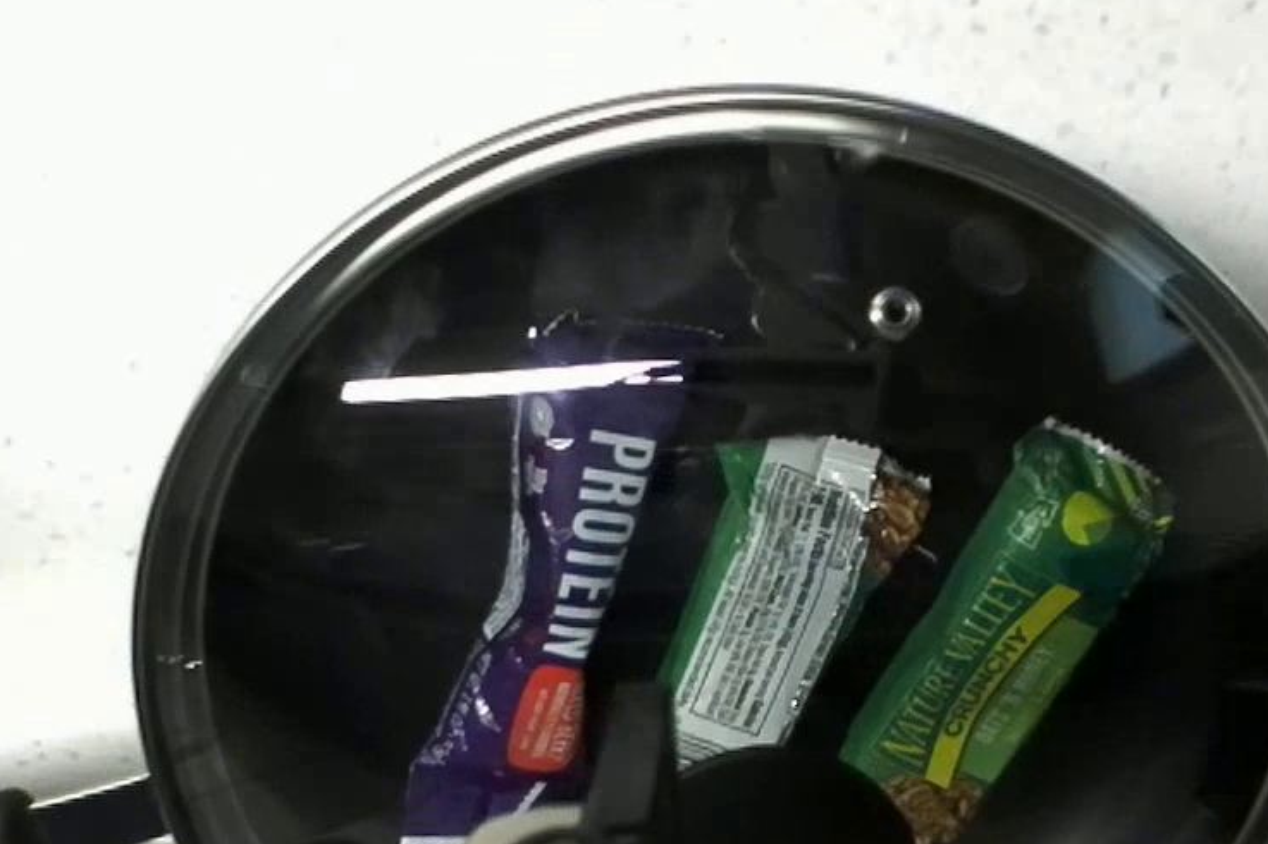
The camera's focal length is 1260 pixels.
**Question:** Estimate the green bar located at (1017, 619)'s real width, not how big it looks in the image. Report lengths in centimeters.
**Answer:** Roughly 4.0 cm.

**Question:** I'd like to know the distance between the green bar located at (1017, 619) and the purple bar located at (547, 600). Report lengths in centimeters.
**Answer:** Roughly 11.8 cm.

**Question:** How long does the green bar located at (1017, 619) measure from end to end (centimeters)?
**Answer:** Roughly 10.4 cm.

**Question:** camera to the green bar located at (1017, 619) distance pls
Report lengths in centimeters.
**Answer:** Roughly 32.0 cm.

